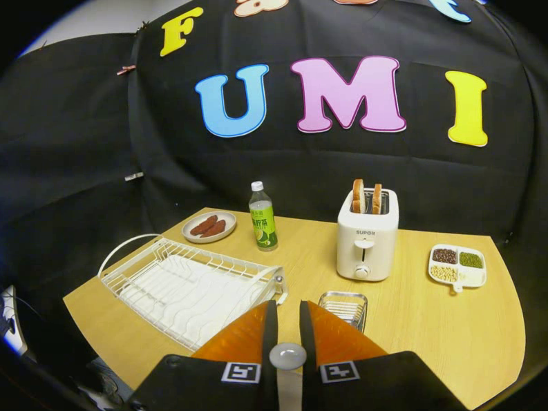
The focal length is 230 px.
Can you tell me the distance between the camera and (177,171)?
0.977 m

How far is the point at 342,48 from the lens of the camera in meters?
0.524

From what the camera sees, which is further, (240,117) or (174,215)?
(174,215)

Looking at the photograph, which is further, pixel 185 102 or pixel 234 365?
pixel 185 102

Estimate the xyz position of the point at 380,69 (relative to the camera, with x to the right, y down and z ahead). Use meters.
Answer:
(0.311, -0.484, 0.513)

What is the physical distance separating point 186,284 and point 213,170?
1.835 ft

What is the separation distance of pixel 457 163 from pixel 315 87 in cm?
53.8

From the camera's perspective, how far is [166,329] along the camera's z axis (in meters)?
0.349

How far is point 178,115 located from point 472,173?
115.8cm

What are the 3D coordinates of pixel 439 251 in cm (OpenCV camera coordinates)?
(41.4, 12.9, 45.0)

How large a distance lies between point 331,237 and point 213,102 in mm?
703

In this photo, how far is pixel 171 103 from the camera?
83.9cm

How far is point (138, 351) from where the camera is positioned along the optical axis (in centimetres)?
28.9

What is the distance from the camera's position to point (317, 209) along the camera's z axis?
0.797m

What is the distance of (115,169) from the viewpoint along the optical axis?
875 mm

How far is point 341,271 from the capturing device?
17.95 inches

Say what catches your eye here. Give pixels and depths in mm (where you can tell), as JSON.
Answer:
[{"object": "small metal mesh basket", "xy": [343, 307]}, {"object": "yellow wooden desk", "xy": [450, 329], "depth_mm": 251}, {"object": "white wire dish rack", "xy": [188, 287]}]

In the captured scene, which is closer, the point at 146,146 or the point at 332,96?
the point at 332,96
